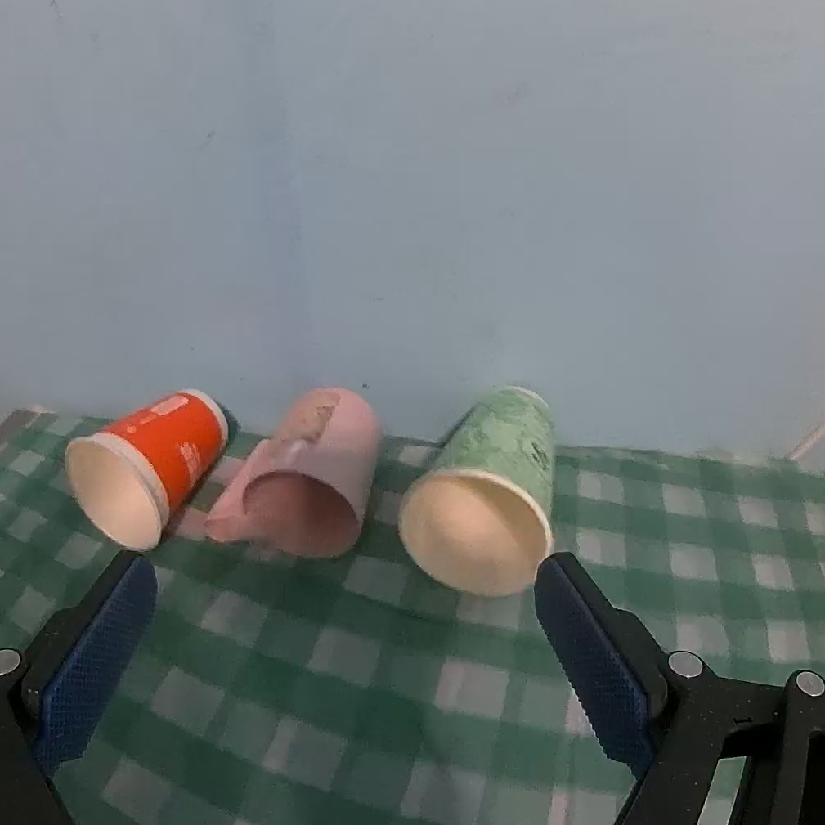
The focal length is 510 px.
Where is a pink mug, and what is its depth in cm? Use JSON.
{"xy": [296, 499], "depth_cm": 32.8}
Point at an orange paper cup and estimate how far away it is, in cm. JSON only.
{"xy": [137, 469], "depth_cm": 28.6}
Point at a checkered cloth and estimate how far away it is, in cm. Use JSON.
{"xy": [347, 753], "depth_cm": 20.6}
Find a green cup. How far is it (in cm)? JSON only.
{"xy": [473, 521], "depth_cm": 31.0}
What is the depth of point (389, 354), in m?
0.360
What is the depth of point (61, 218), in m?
0.351
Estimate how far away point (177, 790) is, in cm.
18.8
